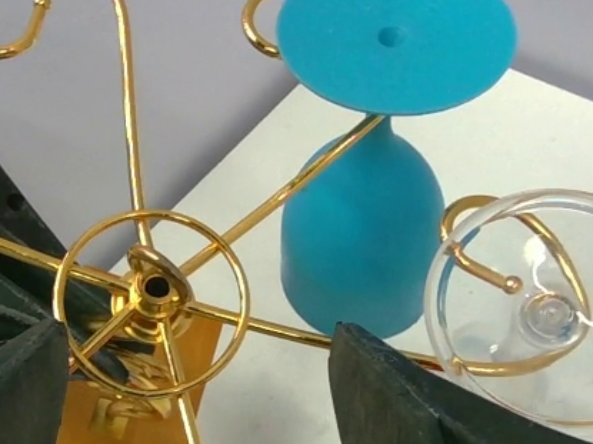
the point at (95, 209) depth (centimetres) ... 73.7
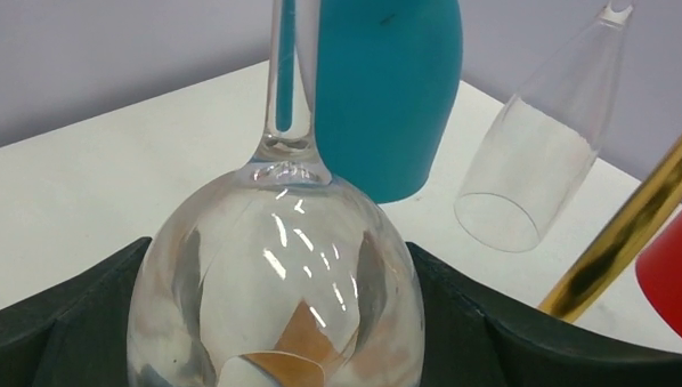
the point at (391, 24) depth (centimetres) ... 18.7
